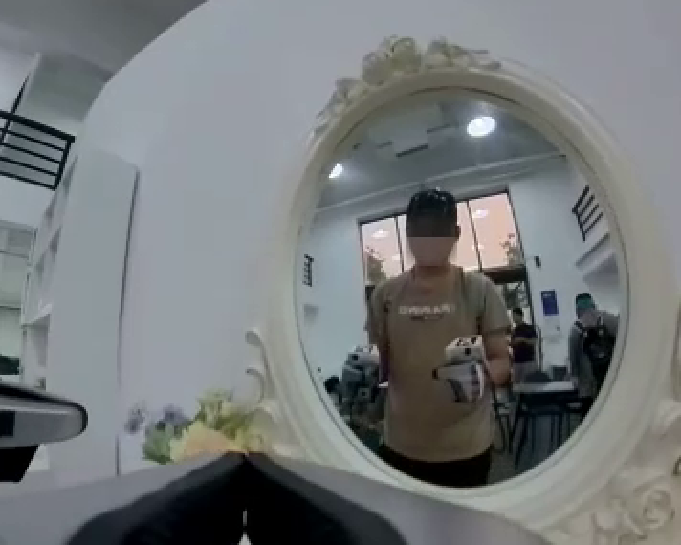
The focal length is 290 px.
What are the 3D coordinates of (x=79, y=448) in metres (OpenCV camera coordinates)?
(-0.810, 0.577, 0.575)

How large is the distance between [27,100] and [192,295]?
15.138 feet

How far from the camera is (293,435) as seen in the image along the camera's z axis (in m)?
0.397

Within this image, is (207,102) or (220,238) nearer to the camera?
(220,238)

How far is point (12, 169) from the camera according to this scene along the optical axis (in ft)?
6.009

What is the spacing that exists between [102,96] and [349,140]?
3.193 m

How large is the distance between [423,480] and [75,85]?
18.206 ft

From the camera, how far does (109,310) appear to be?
798 mm

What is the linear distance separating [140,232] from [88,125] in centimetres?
249.4

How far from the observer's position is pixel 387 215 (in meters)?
0.481

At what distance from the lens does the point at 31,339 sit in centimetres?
88.2

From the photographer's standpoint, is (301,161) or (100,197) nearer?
(301,161)

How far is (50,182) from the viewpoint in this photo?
2216 millimetres

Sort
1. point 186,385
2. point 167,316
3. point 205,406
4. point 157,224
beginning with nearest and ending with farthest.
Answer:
point 205,406 → point 186,385 → point 167,316 → point 157,224

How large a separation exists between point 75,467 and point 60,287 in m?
0.627

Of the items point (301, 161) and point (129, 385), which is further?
point (129, 385)

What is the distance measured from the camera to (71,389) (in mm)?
609

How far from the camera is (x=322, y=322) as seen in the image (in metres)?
0.462

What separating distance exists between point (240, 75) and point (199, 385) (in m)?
0.875

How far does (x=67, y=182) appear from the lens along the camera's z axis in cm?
87.7

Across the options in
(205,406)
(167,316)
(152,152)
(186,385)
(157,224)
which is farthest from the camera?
(152,152)

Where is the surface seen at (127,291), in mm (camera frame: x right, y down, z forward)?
(-748, 54, 841)

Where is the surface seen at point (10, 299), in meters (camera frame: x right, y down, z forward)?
(-3.857, 0.207, 1.994)
